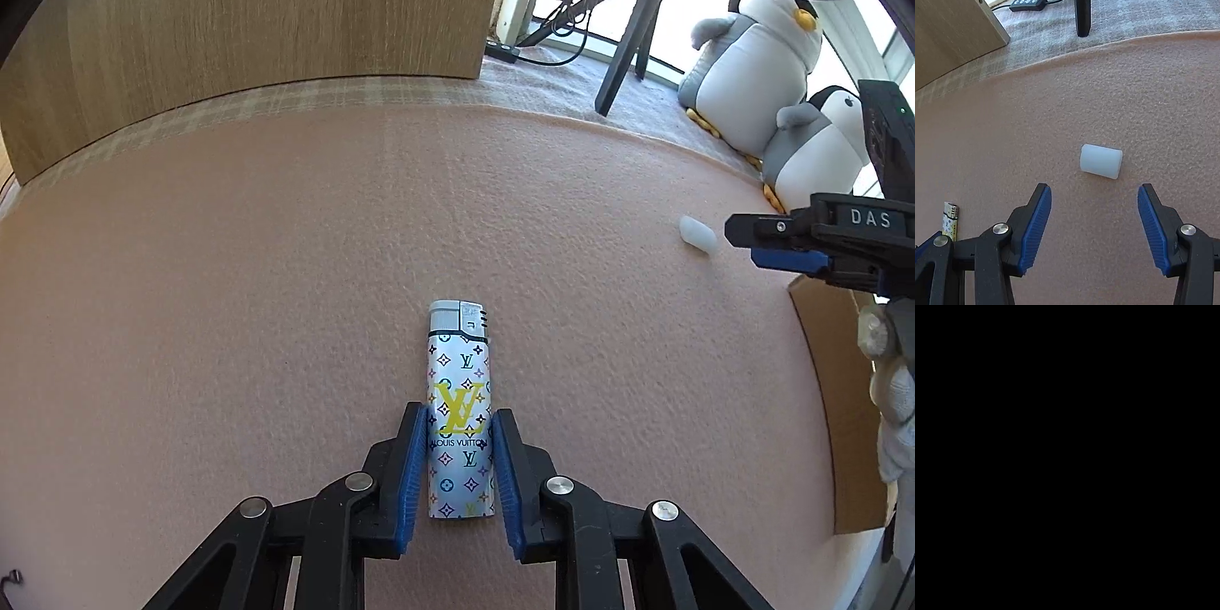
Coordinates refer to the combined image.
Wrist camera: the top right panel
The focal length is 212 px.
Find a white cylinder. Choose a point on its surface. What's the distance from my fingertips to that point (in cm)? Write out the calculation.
Where the fingertips would meet: pixel (1095, 191), depth ≈ 12.9 cm
White cylinder: pixel (1101, 160), depth ≈ 15.5 cm
Ahead = object depth − fingertip depth = 15.5 − 12.9 = 2.6 cm
Right of the fingertips ≈ 0.4 cm
Down from the fingertips ≈ -1.7 cm
Total distance = √(ahead² + right² + down²) = √(2.6² + 0.4² + (-1.7)²) = 3.1 cm
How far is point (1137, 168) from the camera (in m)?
0.16
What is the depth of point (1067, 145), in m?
0.18
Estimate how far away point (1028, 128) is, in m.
0.20
